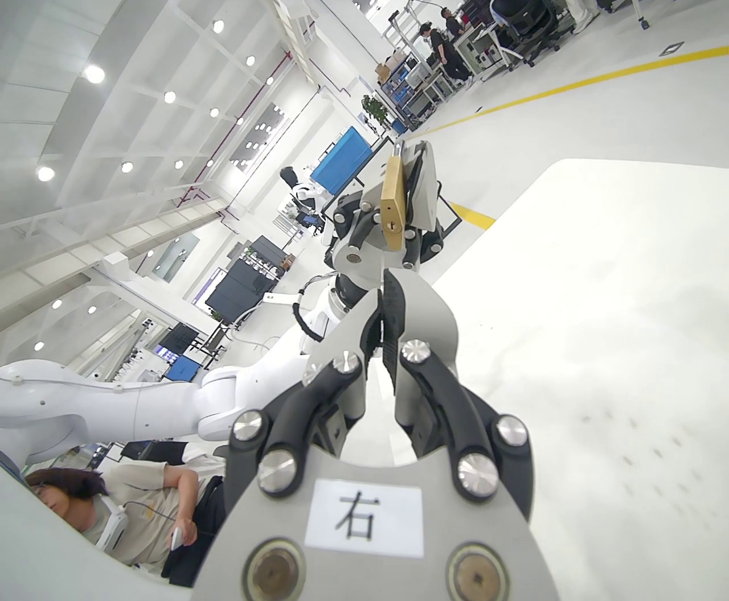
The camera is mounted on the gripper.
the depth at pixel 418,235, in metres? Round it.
Close to 0.19 metres.

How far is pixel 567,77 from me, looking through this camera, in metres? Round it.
About 2.48 metres from the camera.

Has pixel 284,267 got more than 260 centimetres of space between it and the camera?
Yes

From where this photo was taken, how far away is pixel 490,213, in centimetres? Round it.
Looks like 215 centimetres.

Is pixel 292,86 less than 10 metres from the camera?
Yes

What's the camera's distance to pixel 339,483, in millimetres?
Close to 61 millimetres.

